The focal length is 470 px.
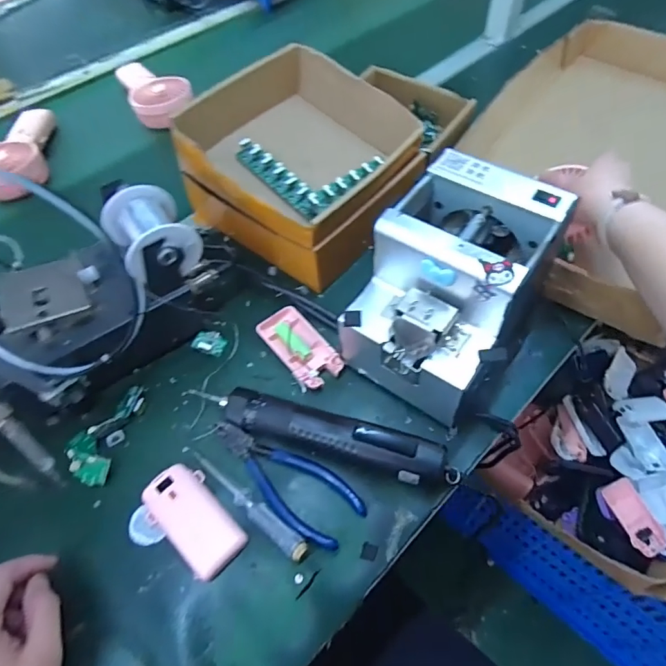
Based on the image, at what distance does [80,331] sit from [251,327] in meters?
0.15

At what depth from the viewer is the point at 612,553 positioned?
24.66 inches

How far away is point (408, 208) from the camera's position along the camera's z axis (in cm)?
40.2

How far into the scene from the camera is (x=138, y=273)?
1.346 ft

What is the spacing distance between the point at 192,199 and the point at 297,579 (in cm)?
43.7

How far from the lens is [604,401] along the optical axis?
0.73 metres

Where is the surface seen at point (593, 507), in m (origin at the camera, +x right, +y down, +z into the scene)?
(0.364, 0.243, 0.646)

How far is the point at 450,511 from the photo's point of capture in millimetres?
1013

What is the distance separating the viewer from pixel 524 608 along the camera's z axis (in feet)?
3.13

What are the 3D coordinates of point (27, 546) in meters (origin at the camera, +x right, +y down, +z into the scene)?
(-0.249, 0.174, 0.398)

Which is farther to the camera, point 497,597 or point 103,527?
point 497,597

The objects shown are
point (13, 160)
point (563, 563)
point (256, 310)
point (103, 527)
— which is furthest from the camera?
point (563, 563)

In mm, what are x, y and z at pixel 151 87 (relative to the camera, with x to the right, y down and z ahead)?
(-265, -360, 694)

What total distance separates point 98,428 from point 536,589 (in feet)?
3.02

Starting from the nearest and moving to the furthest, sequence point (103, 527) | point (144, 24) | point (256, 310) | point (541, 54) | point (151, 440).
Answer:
point (103, 527), point (151, 440), point (256, 310), point (541, 54), point (144, 24)

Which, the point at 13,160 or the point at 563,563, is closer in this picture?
the point at 13,160

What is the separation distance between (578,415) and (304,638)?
0.53 meters

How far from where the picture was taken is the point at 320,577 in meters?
0.37

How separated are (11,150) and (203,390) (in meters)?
0.46

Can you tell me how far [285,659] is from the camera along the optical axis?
34.6cm

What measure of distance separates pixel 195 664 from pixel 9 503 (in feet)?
0.69

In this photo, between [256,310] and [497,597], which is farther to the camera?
[497,597]

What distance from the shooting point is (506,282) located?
0.33 m
